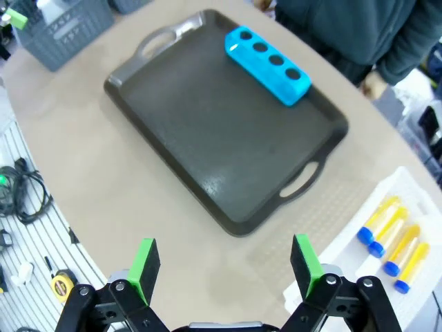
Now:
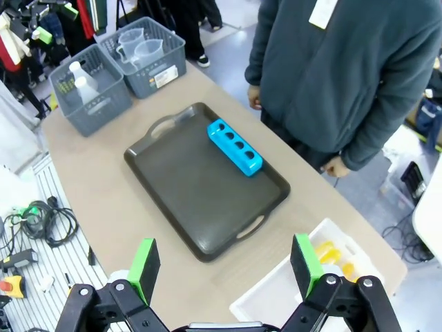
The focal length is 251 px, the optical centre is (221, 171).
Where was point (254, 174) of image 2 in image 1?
[297, 103]
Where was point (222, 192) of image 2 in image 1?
[254, 129]
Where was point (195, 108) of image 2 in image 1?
[202, 16]
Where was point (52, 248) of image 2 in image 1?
[26, 226]
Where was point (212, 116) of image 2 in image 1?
[227, 25]
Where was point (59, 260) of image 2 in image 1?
[36, 240]
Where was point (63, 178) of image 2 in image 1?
[26, 132]
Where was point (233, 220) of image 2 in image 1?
[273, 169]
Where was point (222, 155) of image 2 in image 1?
[248, 77]
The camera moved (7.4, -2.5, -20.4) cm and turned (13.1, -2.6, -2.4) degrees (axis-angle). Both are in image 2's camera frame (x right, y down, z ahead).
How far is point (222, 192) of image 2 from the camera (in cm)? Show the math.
Same point in image 1: (254, 129)
Lens distortion: small
Corrected for the turn = (254, 129) rotated by (-13.1, 2.6, 2.4) degrees = (266, 188)
Parallax in x = 266 - 222 = 44 px
Pixels from centre = 266 - 221 = 45 px
Depth = (focal length * move right - pixels from centre * move ahead) / parallax = (251 * 7.4 - 45 * (-20.4)) / 44 = (1857.4 - (-918)) / 44 = 2775.4 / 44 = 63.1 cm
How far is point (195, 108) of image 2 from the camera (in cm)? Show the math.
Same point in image 1: (202, 16)
Lens distortion: too large to triangulate
Depth ~ 74.0 cm
